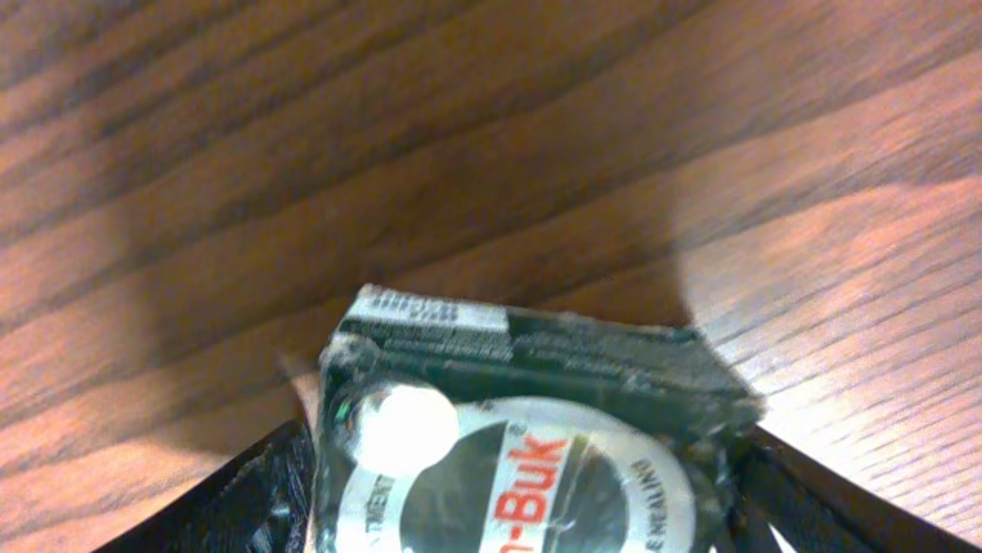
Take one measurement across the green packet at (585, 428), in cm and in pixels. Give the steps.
Actual span ≈ 6.0 cm
Opposite edges: (320, 418), (743, 435)
Span in pixels = √((743 − 320)² + (435 − 418)²) = 423 px
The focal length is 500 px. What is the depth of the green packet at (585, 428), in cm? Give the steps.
Distance from the camera = focal length × actual span / span in pixels = 500 × 6.0 / 423 = 7.1 cm
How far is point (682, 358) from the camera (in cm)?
8.2
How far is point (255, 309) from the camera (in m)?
0.088
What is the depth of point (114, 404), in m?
0.093
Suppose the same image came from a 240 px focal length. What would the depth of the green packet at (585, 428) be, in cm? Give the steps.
Distance from the camera = focal length × actual span / span in pixels = 240 × 6.0 / 423 = 3.4 cm
